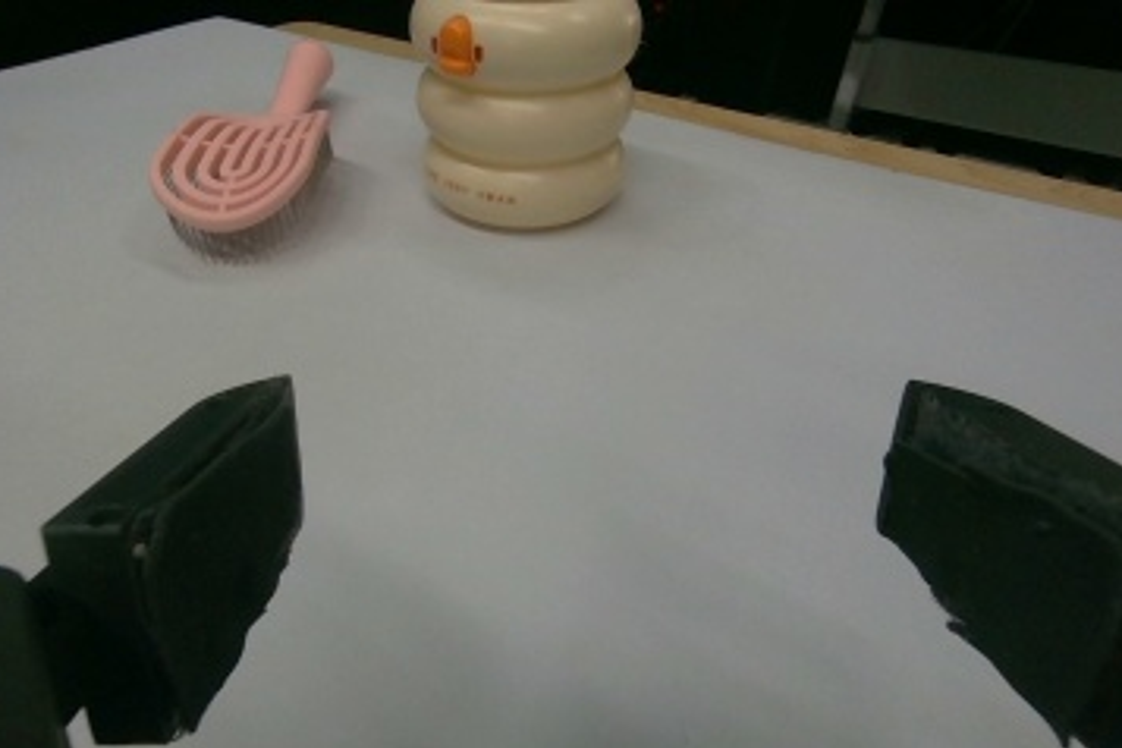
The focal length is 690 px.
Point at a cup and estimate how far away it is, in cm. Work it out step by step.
Position in the image: (526, 108)
Opposite edges: (422, 116), (630, 116)
Size in the image = 630 - 422 = 208 px
Actual size ~ 9.3 cm
Depth = focal length * actual size / size in the image = 690 * 9.3 / 208 = 30.9 cm
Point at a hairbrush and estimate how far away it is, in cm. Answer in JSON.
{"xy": [246, 161], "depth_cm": 31.2}
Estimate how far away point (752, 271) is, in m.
0.303
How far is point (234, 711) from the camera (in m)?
0.158
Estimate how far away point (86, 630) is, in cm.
6.0
